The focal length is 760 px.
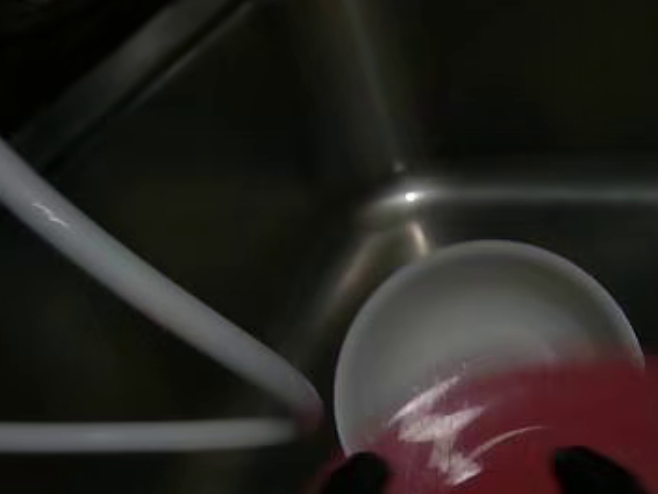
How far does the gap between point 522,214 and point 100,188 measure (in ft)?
0.904

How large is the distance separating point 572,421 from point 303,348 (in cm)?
27.1

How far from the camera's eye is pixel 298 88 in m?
0.504

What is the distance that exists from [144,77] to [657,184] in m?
0.316

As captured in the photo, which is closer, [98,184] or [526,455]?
[526,455]

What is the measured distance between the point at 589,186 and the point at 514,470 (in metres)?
0.321

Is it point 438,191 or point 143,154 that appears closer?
point 143,154

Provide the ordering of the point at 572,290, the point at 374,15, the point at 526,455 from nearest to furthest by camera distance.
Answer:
1. the point at 526,455
2. the point at 572,290
3. the point at 374,15

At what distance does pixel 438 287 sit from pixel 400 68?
7.18 inches

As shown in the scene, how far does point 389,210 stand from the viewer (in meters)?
0.550

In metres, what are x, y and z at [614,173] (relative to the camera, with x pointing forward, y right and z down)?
(0.494, 0.190, -0.050)

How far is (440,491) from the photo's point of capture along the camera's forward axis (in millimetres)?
224

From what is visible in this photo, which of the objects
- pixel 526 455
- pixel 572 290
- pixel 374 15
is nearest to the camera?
pixel 526 455

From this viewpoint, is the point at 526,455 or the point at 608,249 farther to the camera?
the point at 608,249

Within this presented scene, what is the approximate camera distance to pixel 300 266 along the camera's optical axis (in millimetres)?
512

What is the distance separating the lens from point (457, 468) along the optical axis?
8.88 inches

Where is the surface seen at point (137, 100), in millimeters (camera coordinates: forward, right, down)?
(405, -96, -73)

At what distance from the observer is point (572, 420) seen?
22.4 centimetres

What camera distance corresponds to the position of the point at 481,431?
0.750ft

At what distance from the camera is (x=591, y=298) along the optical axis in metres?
0.357

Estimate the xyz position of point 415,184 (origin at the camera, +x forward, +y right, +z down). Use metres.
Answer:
(0.551, 0.063, -0.045)

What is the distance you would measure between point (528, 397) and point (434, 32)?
0.326m

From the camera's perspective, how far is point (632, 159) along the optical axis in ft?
1.601
